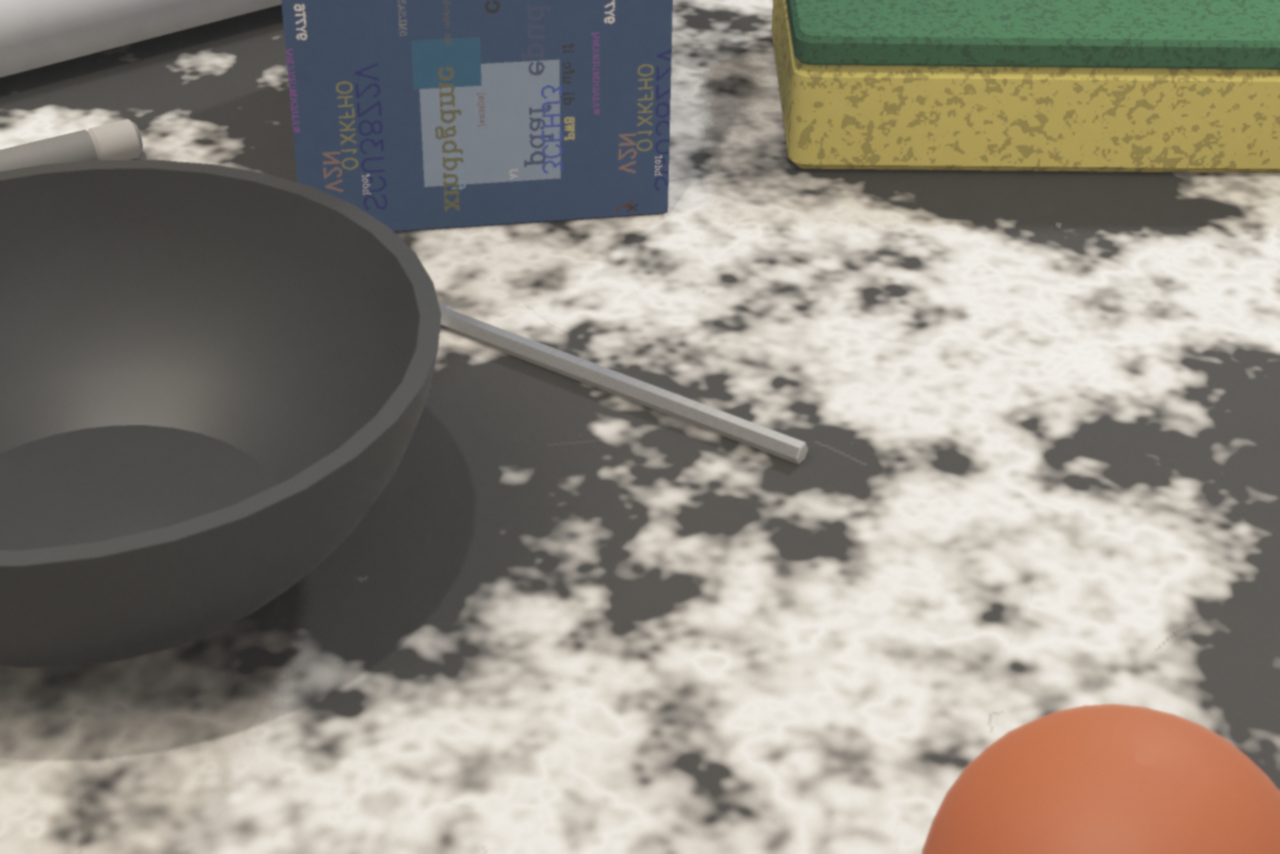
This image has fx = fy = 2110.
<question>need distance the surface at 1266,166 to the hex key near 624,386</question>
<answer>around 14.8 centimetres</answer>
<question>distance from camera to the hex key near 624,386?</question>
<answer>around 34.6 centimetres</answer>
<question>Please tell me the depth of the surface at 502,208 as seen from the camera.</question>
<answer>around 39.1 centimetres</answer>
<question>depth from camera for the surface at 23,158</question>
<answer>around 40.0 centimetres</answer>
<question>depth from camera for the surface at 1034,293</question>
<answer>around 37.7 centimetres</answer>
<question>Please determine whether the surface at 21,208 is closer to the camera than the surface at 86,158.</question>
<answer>yes</answer>
